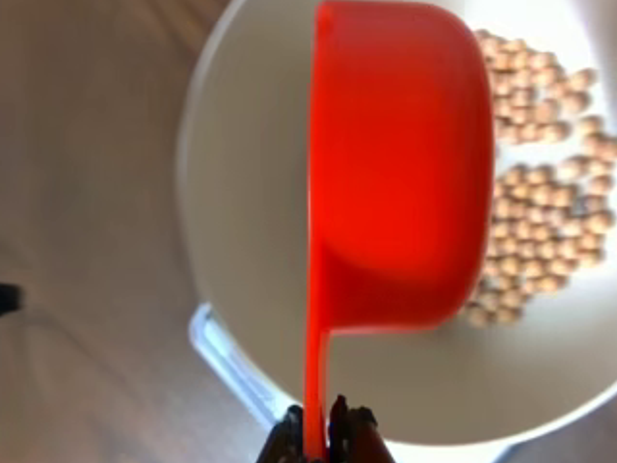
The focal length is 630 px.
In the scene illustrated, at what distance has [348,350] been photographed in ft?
0.751

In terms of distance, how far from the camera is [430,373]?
22.1 centimetres

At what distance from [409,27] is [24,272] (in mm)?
392

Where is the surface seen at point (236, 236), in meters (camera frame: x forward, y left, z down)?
(0.233, 0.027, 0.002)

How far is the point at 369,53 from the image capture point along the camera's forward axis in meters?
0.093

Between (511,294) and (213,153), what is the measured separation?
11.9 centimetres

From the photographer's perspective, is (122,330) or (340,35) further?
(122,330)

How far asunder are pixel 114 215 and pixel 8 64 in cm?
14.9

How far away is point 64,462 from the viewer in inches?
15.80

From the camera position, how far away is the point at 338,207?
87 mm

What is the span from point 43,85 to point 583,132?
34.3 centimetres

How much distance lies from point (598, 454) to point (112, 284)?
0.277 m

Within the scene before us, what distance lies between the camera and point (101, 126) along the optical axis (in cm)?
38.8

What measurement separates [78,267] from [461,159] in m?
0.351

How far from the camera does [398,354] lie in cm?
23.2

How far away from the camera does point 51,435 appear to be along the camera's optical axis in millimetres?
408

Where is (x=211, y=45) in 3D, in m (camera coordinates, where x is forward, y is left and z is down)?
(0.218, 0.034, -0.065)

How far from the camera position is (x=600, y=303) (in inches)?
7.93

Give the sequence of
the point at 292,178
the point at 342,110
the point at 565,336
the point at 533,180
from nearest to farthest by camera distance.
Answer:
the point at 342,110 → the point at 565,336 → the point at 533,180 → the point at 292,178

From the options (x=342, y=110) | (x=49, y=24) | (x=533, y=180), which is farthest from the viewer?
(x=49, y=24)

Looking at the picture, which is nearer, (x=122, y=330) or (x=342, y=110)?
(x=342, y=110)

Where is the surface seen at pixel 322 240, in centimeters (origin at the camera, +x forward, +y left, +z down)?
(8.8, -0.2, 0.1)

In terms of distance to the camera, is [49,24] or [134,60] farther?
[49,24]
